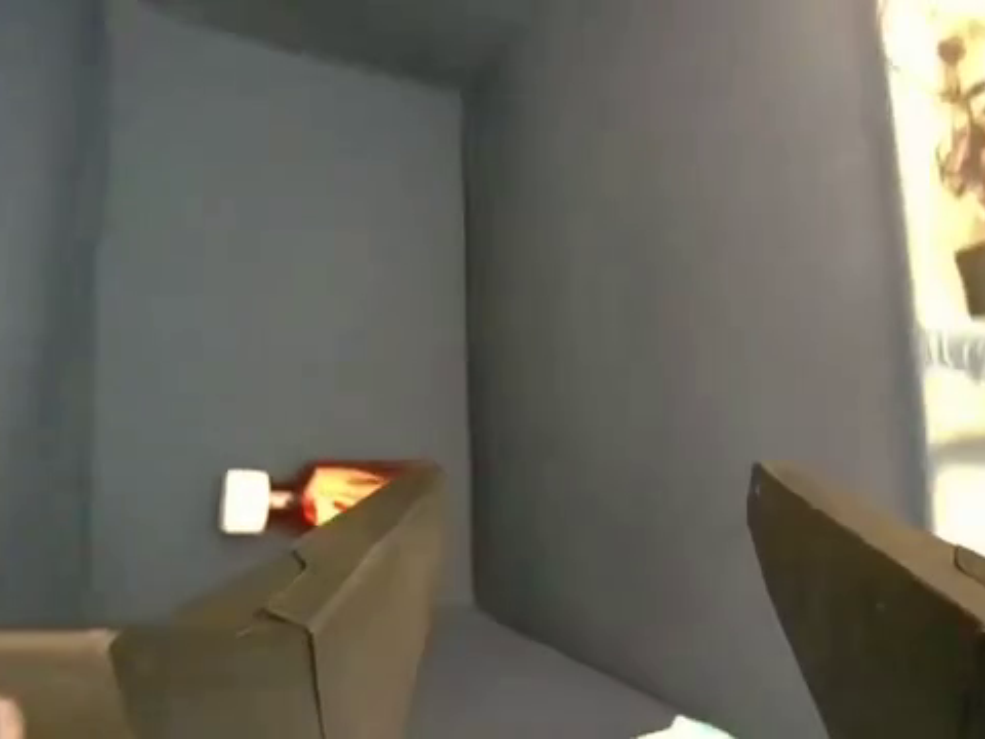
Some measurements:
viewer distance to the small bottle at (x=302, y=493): 34.7 centimetres
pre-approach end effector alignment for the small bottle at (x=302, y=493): left 13.2 centimetres and down 12.6 centimetres
